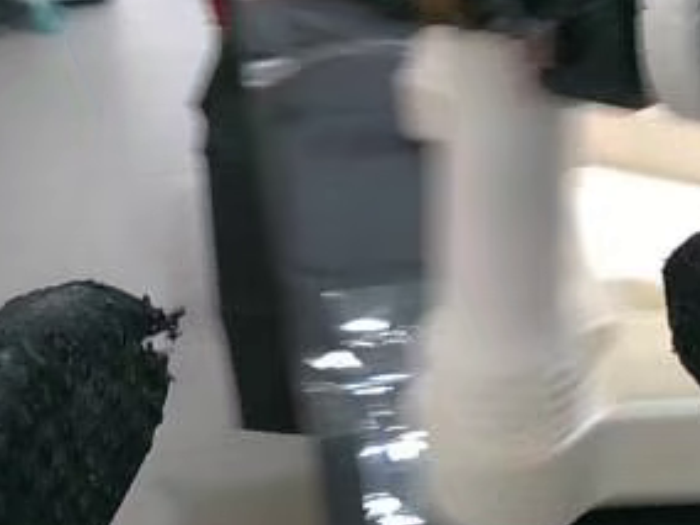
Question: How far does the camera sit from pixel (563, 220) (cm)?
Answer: 27.0cm

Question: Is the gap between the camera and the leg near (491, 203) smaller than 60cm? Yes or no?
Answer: yes

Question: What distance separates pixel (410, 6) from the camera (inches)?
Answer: 9.2in

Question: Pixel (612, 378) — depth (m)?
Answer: 0.305m

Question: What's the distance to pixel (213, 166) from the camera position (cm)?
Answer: 102.1cm

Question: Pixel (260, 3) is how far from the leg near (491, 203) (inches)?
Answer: 27.2in

